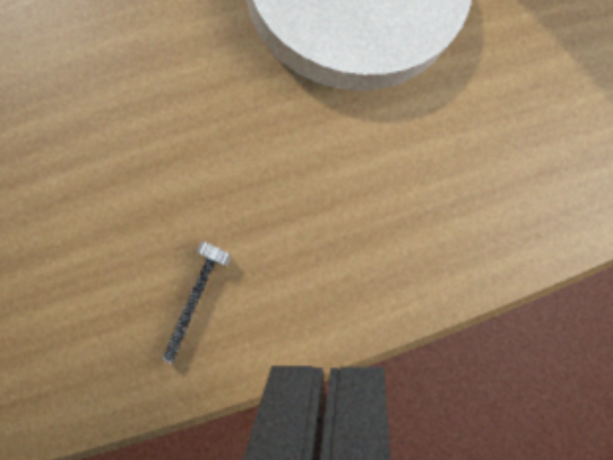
[request] Is the point at (580, 2) in front of the point at (574, 384), as seen from the camera?
[reply] Yes
[request] Estimate the camera's range to the bolt seen at (195, 297). In centimeters, please.
[reply] It's 12.7 cm away.
[request] The point at (600, 232) is how far from the camera? In centimeters, please.
[reply] 14.2 cm.
[request] what depth is the point at (388, 260) at
In centimeters, please.
[reply] About 13.6 cm from the camera.
[request] Quick one: depth of the point at (301, 199)? In centimeters, please.
[reply] About 13.6 cm from the camera.
[request] Depth reading at the point at (519, 297)? In centimeters, please.
[reply] I'd estimate 13.8 cm.
